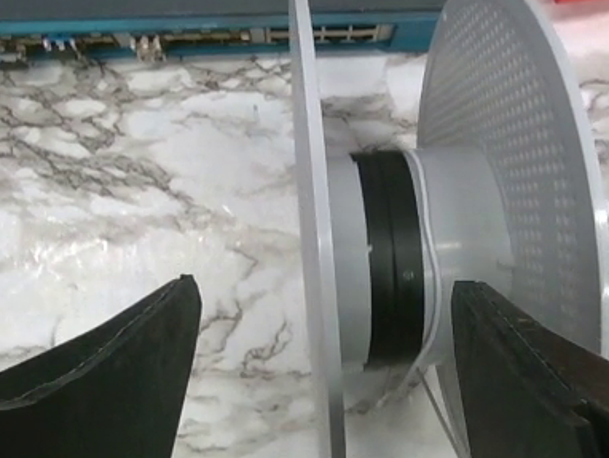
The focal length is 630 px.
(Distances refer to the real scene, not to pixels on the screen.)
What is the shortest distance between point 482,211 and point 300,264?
0.147 metres

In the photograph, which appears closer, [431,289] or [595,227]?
[595,227]

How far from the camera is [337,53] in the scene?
0.346m

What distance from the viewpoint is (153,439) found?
118 mm

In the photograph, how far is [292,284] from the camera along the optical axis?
332 mm

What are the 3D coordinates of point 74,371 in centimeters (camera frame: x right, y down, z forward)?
(-3.3, 2.1, 9.4)

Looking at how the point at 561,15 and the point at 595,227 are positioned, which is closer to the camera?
the point at 595,227

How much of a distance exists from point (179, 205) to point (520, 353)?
260mm

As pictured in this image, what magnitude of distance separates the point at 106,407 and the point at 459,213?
137 mm

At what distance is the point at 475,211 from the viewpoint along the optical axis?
7.94 inches

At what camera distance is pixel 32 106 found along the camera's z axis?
340 mm

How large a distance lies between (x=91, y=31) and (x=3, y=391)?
25.2 cm

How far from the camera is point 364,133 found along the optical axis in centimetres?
34.1

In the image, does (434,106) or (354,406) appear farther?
(354,406)

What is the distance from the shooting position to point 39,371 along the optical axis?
0.311 feet

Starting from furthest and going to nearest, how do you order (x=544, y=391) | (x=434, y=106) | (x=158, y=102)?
(x=158, y=102)
(x=434, y=106)
(x=544, y=391)

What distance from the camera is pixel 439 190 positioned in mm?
206

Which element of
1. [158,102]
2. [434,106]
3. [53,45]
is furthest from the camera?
[158,102]

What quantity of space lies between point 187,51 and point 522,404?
0.953ft

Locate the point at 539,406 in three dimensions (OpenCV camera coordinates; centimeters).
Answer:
(3.3, 2.5, 8.4)

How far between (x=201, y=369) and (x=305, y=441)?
6.5 centimetres

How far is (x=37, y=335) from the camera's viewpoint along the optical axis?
328 millimetres

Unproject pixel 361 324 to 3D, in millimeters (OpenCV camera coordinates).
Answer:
(19, 31, 203)
